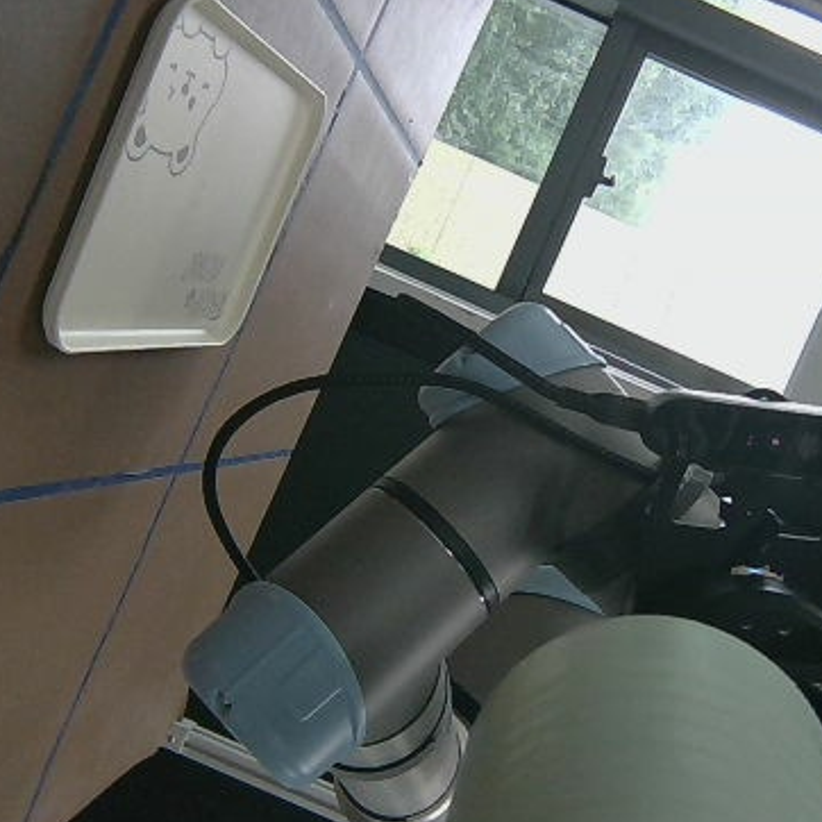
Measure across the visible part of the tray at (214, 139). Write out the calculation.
Physical size ≈ 22.1 cm
Edges: (129, 347), (257, 34)
Size in pixels = sqrt((257 - 129)^2 + (347 - 34)^2) = 338 px
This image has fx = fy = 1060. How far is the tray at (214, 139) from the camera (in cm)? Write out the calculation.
Depth = focal length * physical size / size in pixels = 1060 * 22.1 / 338 = 69.3 cm
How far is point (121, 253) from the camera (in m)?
0.645
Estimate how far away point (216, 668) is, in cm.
42.1
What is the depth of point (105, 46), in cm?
53.4
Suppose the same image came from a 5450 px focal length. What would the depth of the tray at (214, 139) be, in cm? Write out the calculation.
Depth = focal length * physical size / size in pixels = 5450 * 22.1 / 338 = 356.3 cm
